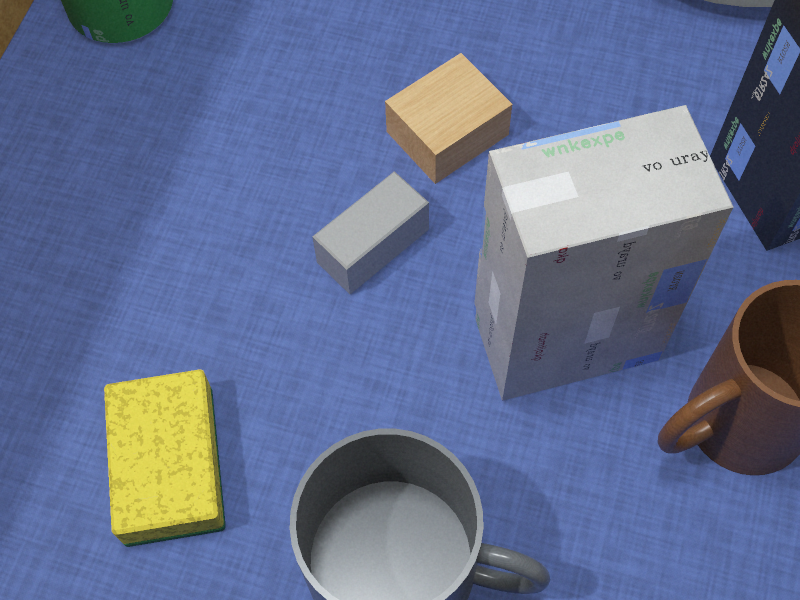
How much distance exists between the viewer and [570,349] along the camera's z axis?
1.963 ft

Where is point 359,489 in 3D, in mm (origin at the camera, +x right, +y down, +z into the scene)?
(-22, 105, 617)

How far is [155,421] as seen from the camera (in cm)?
60.9

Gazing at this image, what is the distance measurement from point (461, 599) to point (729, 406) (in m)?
0.17

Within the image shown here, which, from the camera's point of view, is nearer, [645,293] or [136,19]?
[645,293]

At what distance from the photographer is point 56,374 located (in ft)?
2.15

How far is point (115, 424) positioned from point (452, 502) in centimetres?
18.8

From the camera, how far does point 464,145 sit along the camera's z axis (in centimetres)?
69.4

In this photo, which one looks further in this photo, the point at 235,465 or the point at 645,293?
the point at 235,465

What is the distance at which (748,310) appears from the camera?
566mm

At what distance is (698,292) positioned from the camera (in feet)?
2.20

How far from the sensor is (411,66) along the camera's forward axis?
750 millimetres

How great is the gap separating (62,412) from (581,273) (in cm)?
31.6

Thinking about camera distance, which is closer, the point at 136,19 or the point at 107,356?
the point at 107,356

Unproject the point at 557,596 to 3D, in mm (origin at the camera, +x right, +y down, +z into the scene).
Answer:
(84, 158, 593)

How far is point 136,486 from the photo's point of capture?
0.59 m

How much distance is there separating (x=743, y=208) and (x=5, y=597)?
0.48 metres
